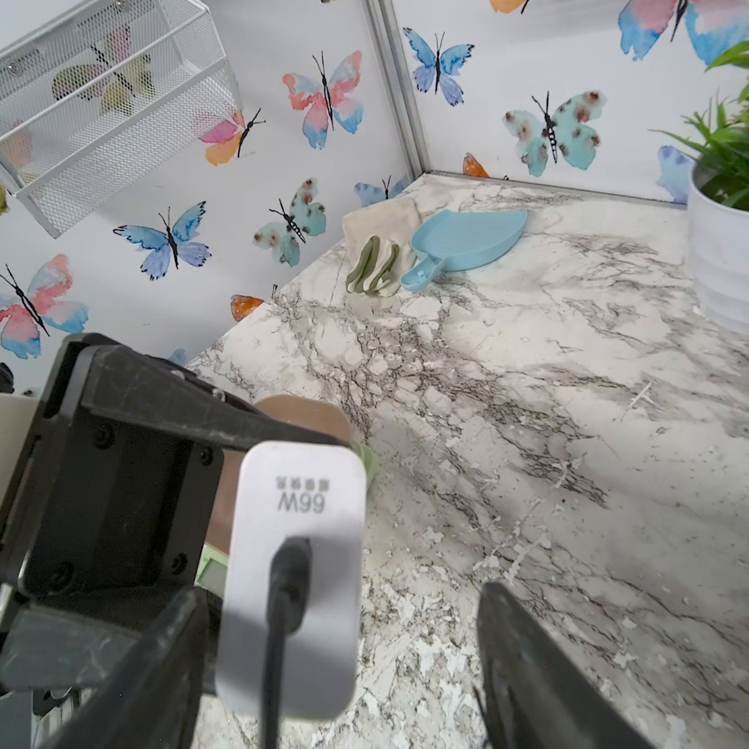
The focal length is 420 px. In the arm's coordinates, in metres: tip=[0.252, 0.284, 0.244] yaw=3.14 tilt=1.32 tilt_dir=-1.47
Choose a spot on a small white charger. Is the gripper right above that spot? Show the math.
Small white charger: at (299, 497)
Spot straight below the gripper: (332, 611)
Offset right in the picture ~ 0.003 m
Offset up in the picture ~ 0.013 m
Picture right, in the arm's axes = (cos(yaw), sin(yaw)) = (cos(3.14), sin(3.14)) = (-1.000, 0.002)
Picture up, in the arm's axes = (-sin(yaw), cos(yaw)) = (-0.002, -1.000)
Move = offset right * picture right + offset up * picture up = 0.003 * (-1.000, 0.002) + 0.013 * (-0.002, -1.000) = (-0.003, -0.013) m
New position = tip + move = (0.252, 0.284) + (-0.003, -0.013) = (0.249, 0.271) m
Distance to move = sqrt((-0.003)**2 + (-0.013)**2) = 0.013 m
Lined up (within 0.02 m)? 0.013 < 0.02, so yes
